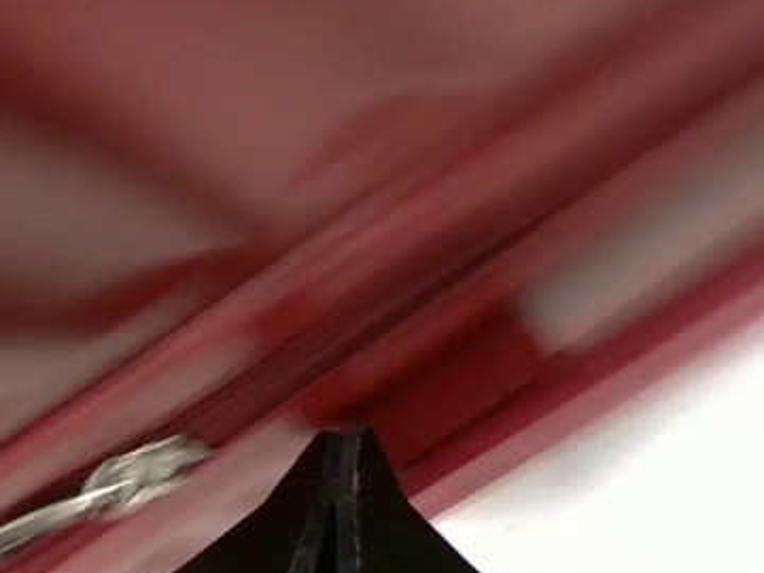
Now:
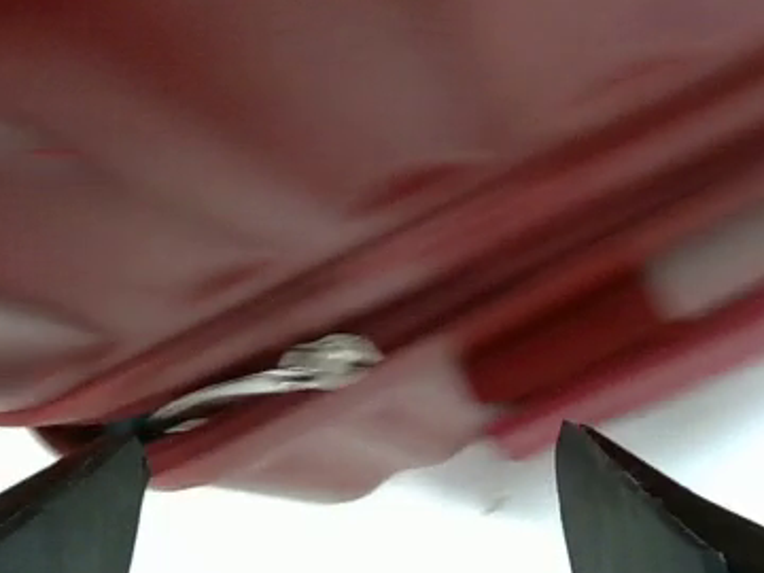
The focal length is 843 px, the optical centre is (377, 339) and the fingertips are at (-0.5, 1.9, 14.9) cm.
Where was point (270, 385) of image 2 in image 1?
[82, 506]
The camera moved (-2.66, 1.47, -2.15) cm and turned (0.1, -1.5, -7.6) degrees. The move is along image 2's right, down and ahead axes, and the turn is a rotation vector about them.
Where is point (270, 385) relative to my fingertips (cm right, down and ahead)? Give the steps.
Match in image 1: (82, 506)
Lens distortion: small
With the camera's turn undone = (82, 506) rotated by (-0.1, 1.5, 7.6) degrees = (87, 467)
Shift in x = 87 - 270 = -183 px
Pixels from centre = 87 - 377 = -290 px
Depth = (focal length * move right - pixels from centre * move ahead) / shift = (843 * (-2.66) - (-290) * (-2.15)) / (-183) = (-2242.38 - 623.5) / (-183) = -2865.88 / (-183) = 15.7 cm
Right of the camera = (x - centre x) * depth / focal length = (270 - 377) * 15.7 / 843 = -2.0 cm
Down from the camera = (y - centre y) * depth / focal length = (385 - 339) * 15.7 / 843 = 0.9 cm
Offset = (right, down, depth) - fingertips = (-2.0, 0.9, 15.7) - (-0.5, 1.9, 14.9) = (-1.5, -1.0, 0.8) cm
Between the fingers? maybe
